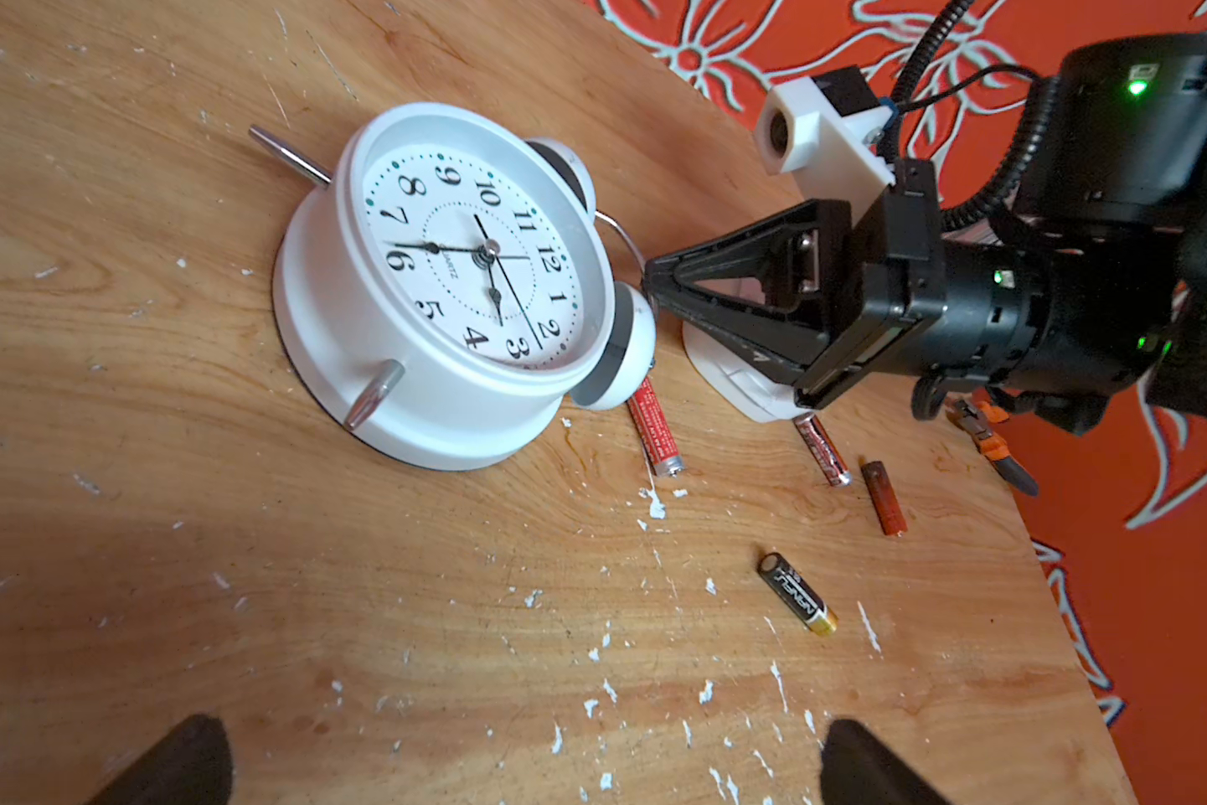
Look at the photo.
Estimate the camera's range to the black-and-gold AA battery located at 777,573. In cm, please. 28.3 cm or so.
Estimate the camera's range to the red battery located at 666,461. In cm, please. 26.3 cm or so.
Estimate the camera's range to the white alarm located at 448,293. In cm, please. 18.4 cm or so.
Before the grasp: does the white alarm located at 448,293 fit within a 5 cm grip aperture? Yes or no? No
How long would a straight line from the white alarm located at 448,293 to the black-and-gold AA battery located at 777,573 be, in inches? It comes to 8.3 in.
